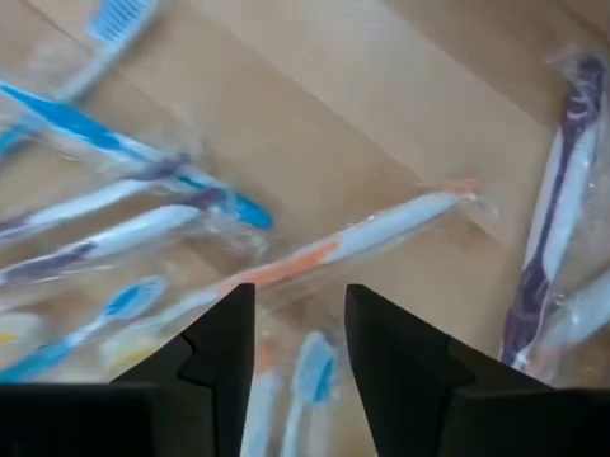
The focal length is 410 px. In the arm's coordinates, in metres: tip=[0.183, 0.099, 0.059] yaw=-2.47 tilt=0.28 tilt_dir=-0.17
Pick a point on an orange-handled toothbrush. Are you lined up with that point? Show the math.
Orange-handled toothbrush: pixel (364, 240)
Spot straight below the gripper: (318, 248)
Error right in the picture ~ 0.019 m
Error up in the picture ~ 0.005 m
Picture right, in the arm's axes = (cos(yaw), sin(yaw)) = (cos(-2.47), sin(-2.47)) = (-0.783, -0.622)
Picture up, in the arm's axes = (-sin(yaw), cos(yaw)) = (0.622, -0.783)
Move = error right * picture right + error up * picture up = 0.019 * (-0.783, -0.622) + 0.005 * (0.622, -0.783) = (-0.012, -0.016) m
Target = tip + move = (0.183, 0.099) + (-0.012, -0.016) = (0.171, 0.083) m
Distance to move = sqrt((-0.012)**2 + (-0.016)**2) = 0.02000 m
Lined up (within 0.02 m)? 0.02000 >= 0.02, so no
